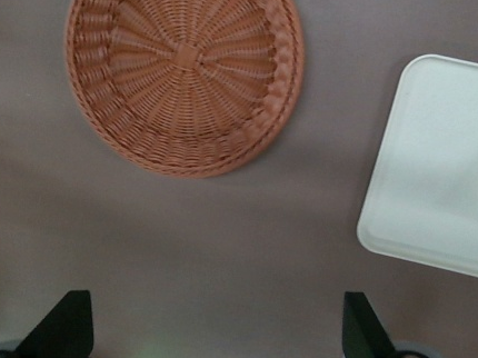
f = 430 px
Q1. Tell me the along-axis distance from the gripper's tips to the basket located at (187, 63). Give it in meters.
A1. 0.411

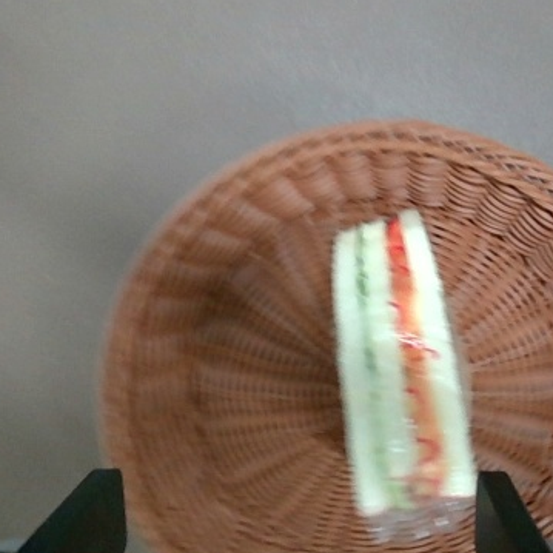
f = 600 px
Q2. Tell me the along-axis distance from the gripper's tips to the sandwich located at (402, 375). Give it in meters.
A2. 0.092

